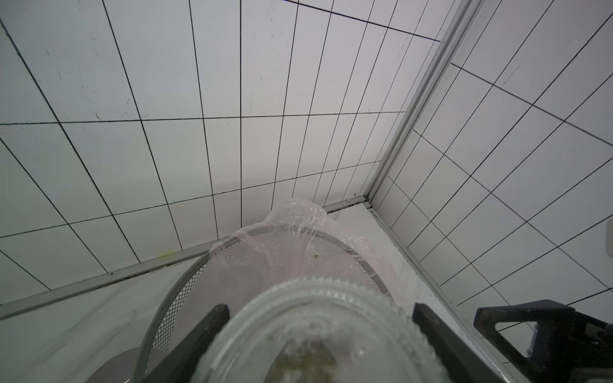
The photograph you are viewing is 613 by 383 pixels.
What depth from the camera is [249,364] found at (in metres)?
0.070

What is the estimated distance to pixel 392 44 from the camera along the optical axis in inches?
16.74

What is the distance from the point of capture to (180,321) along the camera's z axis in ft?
0.628

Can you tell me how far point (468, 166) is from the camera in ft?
1.643

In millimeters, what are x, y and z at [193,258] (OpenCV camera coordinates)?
(-280, 139, 487)

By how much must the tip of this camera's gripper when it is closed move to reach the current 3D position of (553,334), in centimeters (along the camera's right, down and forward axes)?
(17.9, 5.1, 6.7)

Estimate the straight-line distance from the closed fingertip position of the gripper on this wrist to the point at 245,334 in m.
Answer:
0.034

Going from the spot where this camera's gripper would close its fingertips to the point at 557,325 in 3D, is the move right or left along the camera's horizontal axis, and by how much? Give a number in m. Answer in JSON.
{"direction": "right", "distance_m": 0.181}

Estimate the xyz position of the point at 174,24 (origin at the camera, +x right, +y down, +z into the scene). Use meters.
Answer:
(-0.169, -0.186, 0.255)

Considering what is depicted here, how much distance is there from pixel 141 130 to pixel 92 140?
2.19 inches

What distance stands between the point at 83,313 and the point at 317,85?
562 millimetres

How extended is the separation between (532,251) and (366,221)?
14.54 inches

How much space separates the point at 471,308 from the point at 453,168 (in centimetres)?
34.4

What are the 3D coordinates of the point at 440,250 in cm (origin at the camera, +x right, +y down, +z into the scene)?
(34.4, 15.2, 60.3)

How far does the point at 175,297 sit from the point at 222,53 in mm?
287

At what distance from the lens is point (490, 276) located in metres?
0.508

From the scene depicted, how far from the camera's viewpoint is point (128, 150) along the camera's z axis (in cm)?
31.3

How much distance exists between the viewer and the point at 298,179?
0.551 meters

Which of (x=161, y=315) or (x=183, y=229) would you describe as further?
(x=183, y=229)

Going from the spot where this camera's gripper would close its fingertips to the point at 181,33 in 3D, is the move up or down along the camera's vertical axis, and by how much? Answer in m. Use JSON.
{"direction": "up", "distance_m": 0.232}

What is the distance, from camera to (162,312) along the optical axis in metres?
0.176

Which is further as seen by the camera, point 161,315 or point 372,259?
point 372,259

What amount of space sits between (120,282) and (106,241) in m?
0.087

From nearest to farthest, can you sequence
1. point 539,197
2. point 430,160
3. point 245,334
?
point 245,334, point 539,197, point 430,160

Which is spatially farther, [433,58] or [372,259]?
[433,58]

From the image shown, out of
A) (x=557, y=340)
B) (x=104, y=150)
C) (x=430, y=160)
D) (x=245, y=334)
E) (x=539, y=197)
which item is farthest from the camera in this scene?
(x=430, y=160)

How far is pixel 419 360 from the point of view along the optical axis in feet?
0.211
